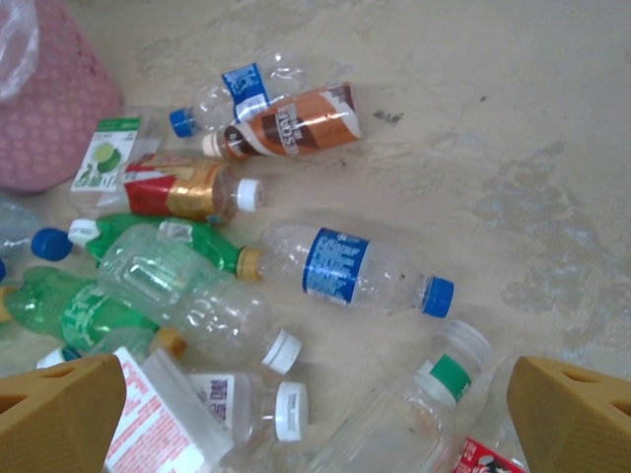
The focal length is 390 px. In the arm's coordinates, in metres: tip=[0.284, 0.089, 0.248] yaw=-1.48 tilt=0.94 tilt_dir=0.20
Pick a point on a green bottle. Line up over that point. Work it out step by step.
Green bottle: pixel (60, 304)
Going straight down, the gripper lands at: (359, 408)
Gap right in the picture ≈ -0.240 m
Gap up in the picture ≈ 0.076 m
Picture right, in the arm's axes = (cos(yaw), sin(yaw)) = (cos(-1.48), sin(-1.48)) = (0.091, -0.996)
Picture up, in the arm's axes = (-sin(yaw), cos(yaw)) = (0.996, 0.091)
Move = gap right * picture right + gap up * picture up = -0.240 * (0.091, -0.996) + 0.076 * (0.996, 0.091) = (0.054, 0.246) m
Target = tip + move = (0.284, 0.089) + (0.054, 0.246) = (0.338, 0.335) m
Length of the move = sqrt(0.054^2 + 0.246^2) = 0.252 m
Lined up already (within 0.02 m)? 0.252 >= 0.02, so no
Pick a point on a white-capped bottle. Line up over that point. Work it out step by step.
White-capped bottle: pixel (150, 270)
Going straight down, the gripper lands at: (359, 408)
Gap right in the picture ≈ -0.148 m
Gap up in the picture ≈ 0.092 m
Picture right, in the arm's axes = (cos(yaw), sin(yaw)) = (cos(-1.48), sin(-1.48)) = (0.091, -0.996)
Picture up, in the arm's axes = (-sin(yaw), cos(yaw)) = (0.996, 0.091)
Move = gap right * picture right + gap up * picture up = -0.148 * (0.091, -0.996) + 0.092 * (0.996, 0.091) = (0.078, 0.156) m
Target = tip + move = (0.284, 0.089) + (0.078, 0.156) = (0.362, 0.245) m
Length of the move = sqrt(0.078^2 + 0.156^2) = 0.174 m
Lined up already (within 0.02 m)? 0.174 >= 0.02, so no
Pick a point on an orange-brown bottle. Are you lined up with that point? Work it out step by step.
Orange-brown bottle: pixel (165, 184)
Going straight down, the gripper lands at: (359, 408)
Gap right in the picture ≈ -0.167 m
Gap up in the picture ≈ 0.185 m
Picture right, in the arm's axes = (cos(yaw), sin(yaw)) = (cos(-1.48), sin(-1.48)) = (0.091, -0.996)
Picture up, in the arm's axes = (-sin(yaw), cos(yaw)) = (0.996, 0.091)
Move = gap right * picture right + gap up * picture up = -0.167 * (0.091, -0.996) + 0.185 * (0.996, 0.091) = (0.169, 0.183) m
Target = tip + move = (0.284, 0.089) + (0.169, 0.183) = (0.453, 0.272) m
Length of the move = sqrt(0.169^2 + 0.183^2) = 0.249 m
Lined up (within 0.02 m)? 0.249 >= 0.02, so no
